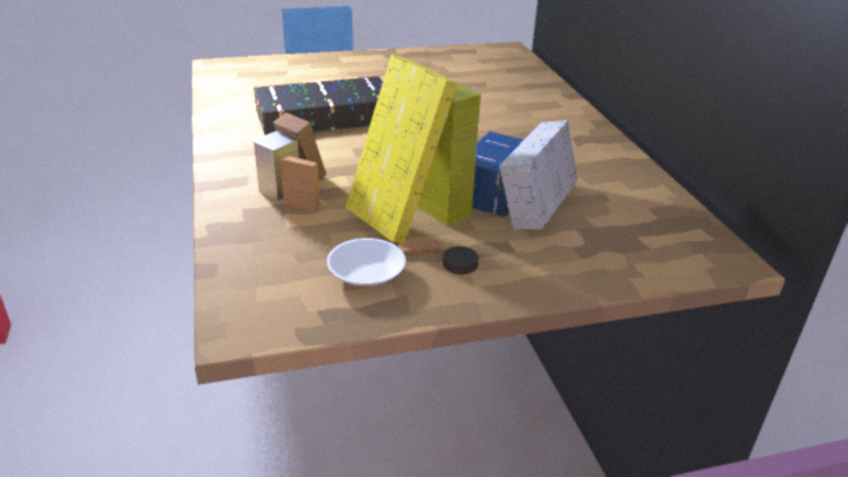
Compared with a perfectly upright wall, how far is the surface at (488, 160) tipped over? Approx. 89 degrees.
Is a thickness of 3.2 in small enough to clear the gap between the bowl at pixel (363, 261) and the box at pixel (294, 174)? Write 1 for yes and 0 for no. 1
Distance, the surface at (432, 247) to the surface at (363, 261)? Approx. 3.9 in.
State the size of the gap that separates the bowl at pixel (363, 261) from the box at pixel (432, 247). Approx. 0.6 in.
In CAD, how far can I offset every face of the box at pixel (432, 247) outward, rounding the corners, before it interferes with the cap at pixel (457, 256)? Approx. 0.5 in.
